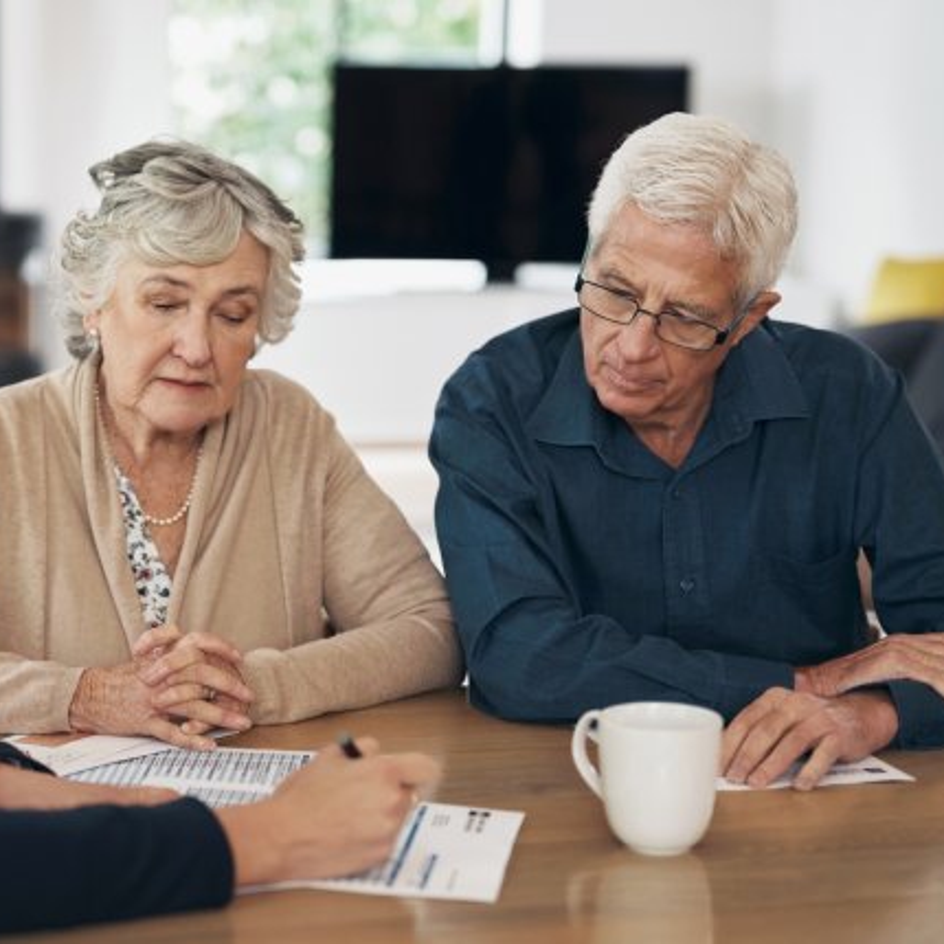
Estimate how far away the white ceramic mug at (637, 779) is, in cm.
141.9
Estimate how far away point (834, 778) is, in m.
1.65
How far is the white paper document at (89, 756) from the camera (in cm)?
170.7
